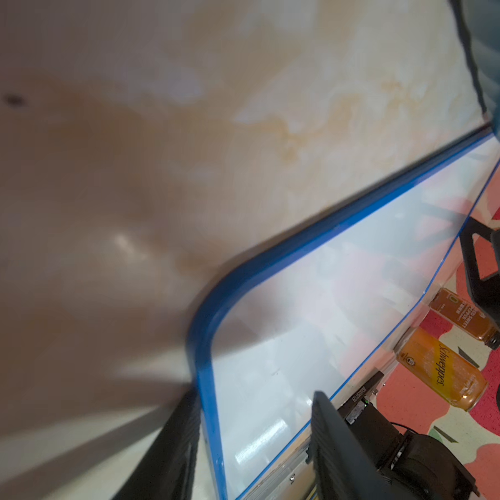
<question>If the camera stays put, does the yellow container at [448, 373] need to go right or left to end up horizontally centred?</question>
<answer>left</answer>
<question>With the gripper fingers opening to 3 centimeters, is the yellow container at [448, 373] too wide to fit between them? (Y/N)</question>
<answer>Y</answer>
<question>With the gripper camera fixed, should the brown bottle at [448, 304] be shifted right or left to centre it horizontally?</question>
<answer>left</answer>
